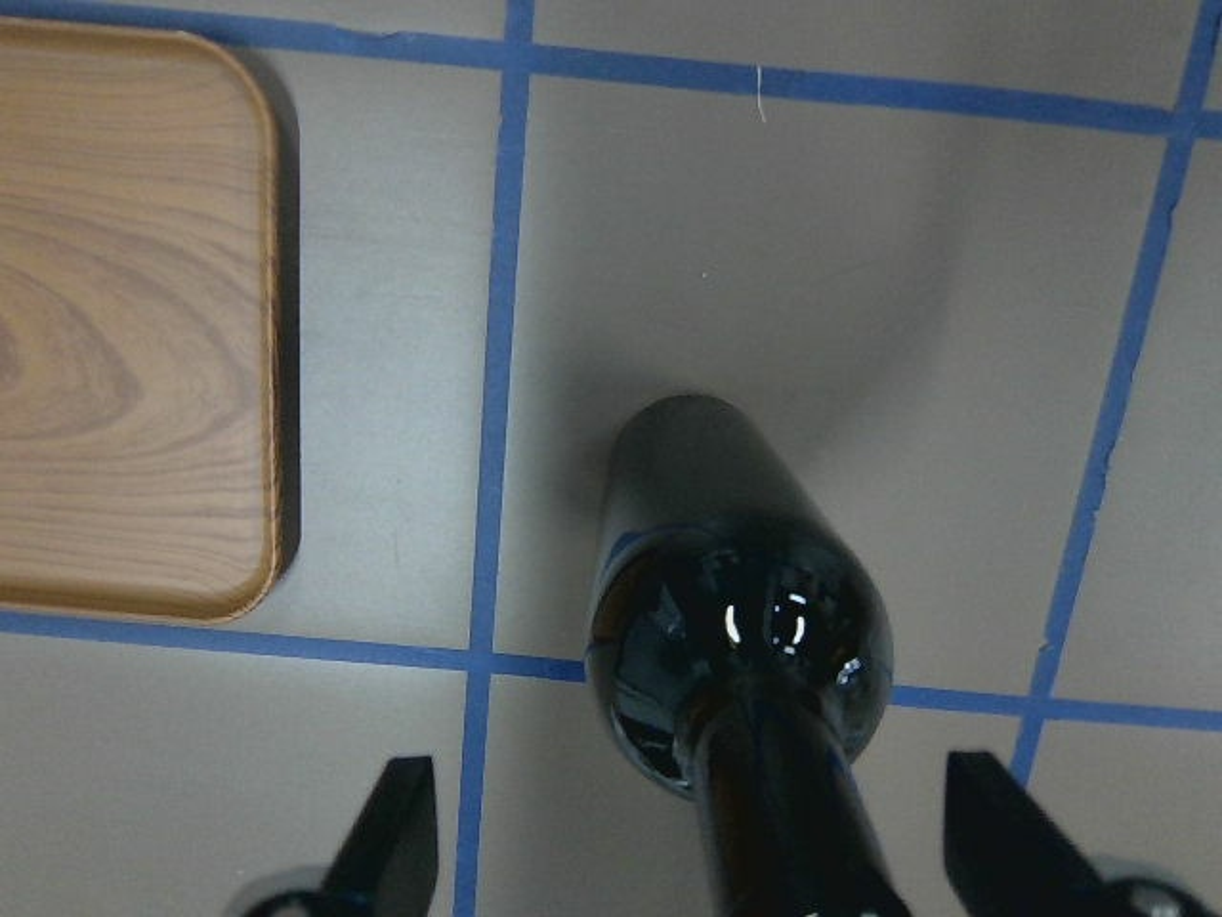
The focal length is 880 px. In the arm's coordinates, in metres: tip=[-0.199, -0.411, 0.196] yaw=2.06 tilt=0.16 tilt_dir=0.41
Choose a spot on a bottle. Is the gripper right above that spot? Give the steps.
Bottle: at (737, 575)
Going straight down, the gripper lands at: (684, 778)
Gap right in the image ≈ 0.014 m
Gap up in the image ≈ 0.023 m
Image right, in the arm's axes = (cos(yaw), sin(yaw)) = (cos(2.06), sin(2.06)) = (-0.470, 0.883)
Image up, in the arm's axes = (-sin(yaw), cos(yaw)) = (-0.883, -0.470)
Move = gap right × image right + gap up × image up = 0.014 × (-0.470, 0.883) + 0.023 × (-0.883, -0.470) = (-0.027, 0.002) m
New position = tip + move = (-0.199, -0.411) + (-0.027, 0.002) = (-0.226, -0.409) m
Length of the move = √((-0.027)² + 0.002²) = 0.027 m
Lined up (within 0.02 m)? 0.027 ≥ 0.02, so no
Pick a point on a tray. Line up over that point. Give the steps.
Tray: at (117, 325)
Going straight down, the gripper lands at: (684, 778)
Gap right in the image ≈ -0.206 m
Gap up in the image ≈ 0.061 m
Image right, in the arm's axes = (cos(yaw), sin(yaw)) = (cos(2.06), sin(2.06)) = (-0.470, 0.883)
Image up, in the arm's axes = (-sin(yaw), cos(yaw)) = (-0.883, -0.470)
Move = gap right × image right + gap up × image up = -0.206 × (-0.470, 0.883) + 0.061 × (-0.883, -0.470) = (0.043, -0.211) m
New position = tip + move = (-0.199, -0.411) + (0.043, -0.211) = (-0.156, -0.622) m
Length of the move = √(0.043² + (-0.211)²) = 0.215 m
Lined up before moving (within 0.02 m)? 0.215 ≥ 0.02, so no
